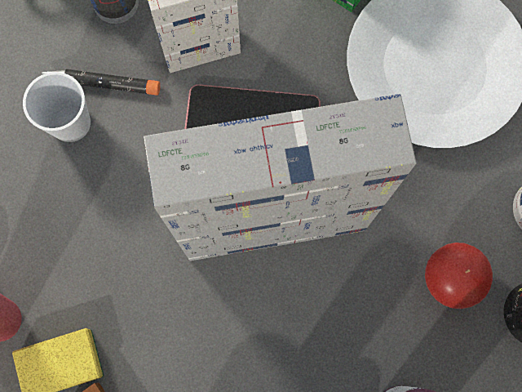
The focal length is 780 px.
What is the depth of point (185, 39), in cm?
86.8
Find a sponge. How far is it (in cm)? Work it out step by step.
Pixel: (59, 363)
Edges: (18, 376), (97, 351)
Apparent span = √((97 − 18)² + (376 − 351)²) = 83 px
Physical span ≈ 8.8 cm
Depth = focal length × physical span / apparent span = 780 × 8.8 / 83 = 82.7 cm
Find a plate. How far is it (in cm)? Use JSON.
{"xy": [440, 65], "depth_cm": 94.4}
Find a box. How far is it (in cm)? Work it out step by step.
Pixel: (279, 175)
Edges: (154, 200), (414, 157)
Apparent span = √((414 − 154)² + (200 − 157)²) = 264 px
Physical span ≈ 20.5 cm
Depth = focal length × physical span / apparent span = 780 × 20.5 / 264 = 60.6 cm
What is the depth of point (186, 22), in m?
0.828
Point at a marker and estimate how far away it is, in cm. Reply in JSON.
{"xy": [113, 82], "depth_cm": 92.6}
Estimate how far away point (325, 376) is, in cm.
86.9
